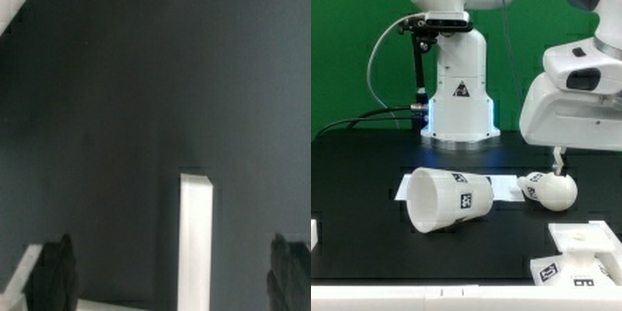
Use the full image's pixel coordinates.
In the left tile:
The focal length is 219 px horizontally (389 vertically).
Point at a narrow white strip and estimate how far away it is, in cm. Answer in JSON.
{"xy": [197, 243], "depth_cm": 15.0}
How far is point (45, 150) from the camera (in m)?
0.19
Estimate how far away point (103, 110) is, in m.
0.18
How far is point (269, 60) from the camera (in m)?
0.17
